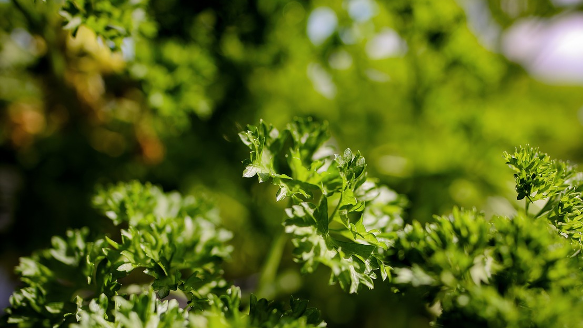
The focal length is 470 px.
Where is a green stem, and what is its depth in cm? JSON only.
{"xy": [271, 266], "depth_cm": 14.7}
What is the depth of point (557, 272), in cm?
9.3
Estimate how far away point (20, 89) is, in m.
0.208
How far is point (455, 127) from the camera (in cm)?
19.0
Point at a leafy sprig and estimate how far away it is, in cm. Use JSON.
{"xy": [326, 201], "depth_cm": 10.6}
